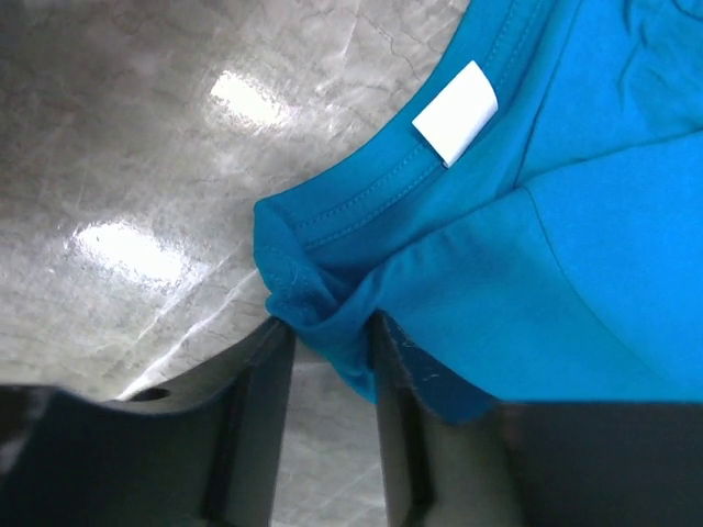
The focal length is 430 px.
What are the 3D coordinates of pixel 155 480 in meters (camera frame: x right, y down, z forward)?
(-0.021, 0.023, 0.046)

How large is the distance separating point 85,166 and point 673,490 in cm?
15.1

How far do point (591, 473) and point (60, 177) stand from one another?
15.0 cm

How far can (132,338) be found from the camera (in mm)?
145

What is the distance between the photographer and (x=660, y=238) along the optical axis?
161mm

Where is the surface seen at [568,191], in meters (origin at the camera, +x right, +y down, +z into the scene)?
(0.078, -0.027, 0.152)

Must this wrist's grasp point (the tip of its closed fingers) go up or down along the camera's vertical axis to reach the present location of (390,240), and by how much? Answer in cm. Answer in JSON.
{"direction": "up", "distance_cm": 2.6}

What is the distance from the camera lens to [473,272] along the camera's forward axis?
15.1 cm

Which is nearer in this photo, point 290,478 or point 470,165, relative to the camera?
point 470,165

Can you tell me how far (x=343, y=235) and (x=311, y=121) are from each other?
0.038 metres

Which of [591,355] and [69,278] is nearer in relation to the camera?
[69,278]

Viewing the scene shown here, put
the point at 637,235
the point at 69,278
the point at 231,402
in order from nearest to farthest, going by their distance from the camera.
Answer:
the point at 231,402, the point at 69,278, the point at 637,235

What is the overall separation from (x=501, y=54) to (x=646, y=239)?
88mm

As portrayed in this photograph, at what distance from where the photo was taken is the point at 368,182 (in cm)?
14.4

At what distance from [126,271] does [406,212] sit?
0.309 feet

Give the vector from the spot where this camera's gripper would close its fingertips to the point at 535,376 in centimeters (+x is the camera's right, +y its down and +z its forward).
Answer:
(7.6, 2.4, 1.3)

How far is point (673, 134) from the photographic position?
0.156 metres

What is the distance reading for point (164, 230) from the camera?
138 millimetres

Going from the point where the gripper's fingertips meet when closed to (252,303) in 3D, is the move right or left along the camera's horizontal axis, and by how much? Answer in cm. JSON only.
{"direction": "left", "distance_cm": 2.8}

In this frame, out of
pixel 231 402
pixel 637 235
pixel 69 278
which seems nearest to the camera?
pixel 231 402

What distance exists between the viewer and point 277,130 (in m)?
0.137

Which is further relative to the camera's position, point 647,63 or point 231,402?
point 647,63

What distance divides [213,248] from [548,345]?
0.416 feet

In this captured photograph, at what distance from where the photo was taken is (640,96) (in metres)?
0.151

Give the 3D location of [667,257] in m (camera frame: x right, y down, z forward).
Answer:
(0.122, -0.003, 0.163)

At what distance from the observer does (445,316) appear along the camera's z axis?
152mm

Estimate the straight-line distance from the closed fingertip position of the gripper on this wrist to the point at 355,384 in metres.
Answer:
0.028
